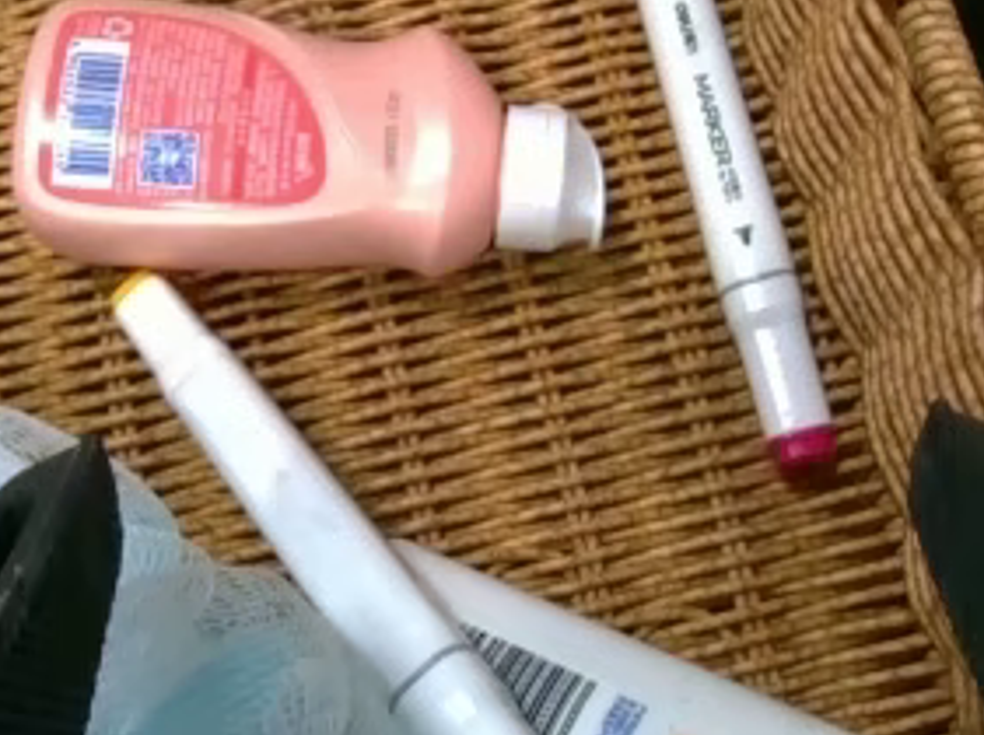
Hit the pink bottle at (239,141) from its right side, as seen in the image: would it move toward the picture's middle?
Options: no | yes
no
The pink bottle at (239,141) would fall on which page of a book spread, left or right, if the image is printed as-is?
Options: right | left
left
